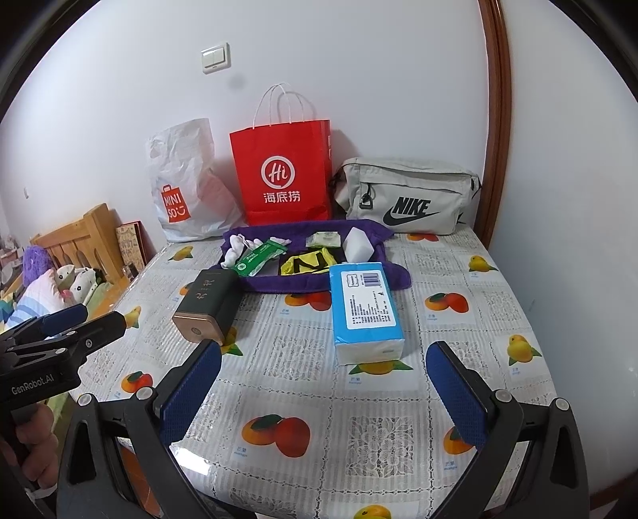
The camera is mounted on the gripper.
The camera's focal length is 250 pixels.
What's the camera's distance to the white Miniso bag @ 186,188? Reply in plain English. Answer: The white Miniso bag @ 186,188 has a depth from the camera of 50 cm.
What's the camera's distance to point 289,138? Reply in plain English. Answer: Point 289,138 has a depth from the camera of 50 cm.
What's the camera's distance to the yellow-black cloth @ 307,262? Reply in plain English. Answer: The yellow-black cloth @ 307,262 has a depth from the camera of 48 cm.
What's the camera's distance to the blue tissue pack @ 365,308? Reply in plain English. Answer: The blue tissue pack @ 365,308 has a depth from the camera of 33 cm.
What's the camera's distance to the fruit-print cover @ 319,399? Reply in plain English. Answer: The fruit-print cover @ 319,399 has a depth from the camera of 28 cm.
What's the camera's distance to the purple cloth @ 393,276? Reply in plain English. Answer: The purple cloth @ 393,276 has a depth from the camera of 43 cm.
